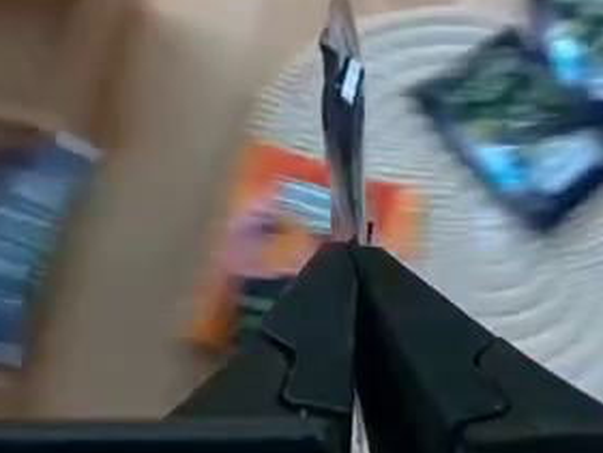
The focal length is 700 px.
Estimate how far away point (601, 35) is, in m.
0.299
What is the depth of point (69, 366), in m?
0.226
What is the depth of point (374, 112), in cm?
27.4
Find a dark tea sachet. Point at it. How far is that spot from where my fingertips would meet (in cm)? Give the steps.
Where the fingertips would meet: at (365, 284), depth: about 11.0 cm
Dark tea sachet: at (507, 114), depth: about 27.5 cm
Ahead = object depth - fingertip depth = 27.5 - 11.0 = 16.5 cm
Right of the fingertips: about 7.2 cm
Down from the fingertips: about -3.8 cm
Straight-line distance = sqrt(ahead^2 + right^2 + down^2) = sqrt(16.5^2 + 7.2^2 + (-3.8)^2) = 18.4 cm
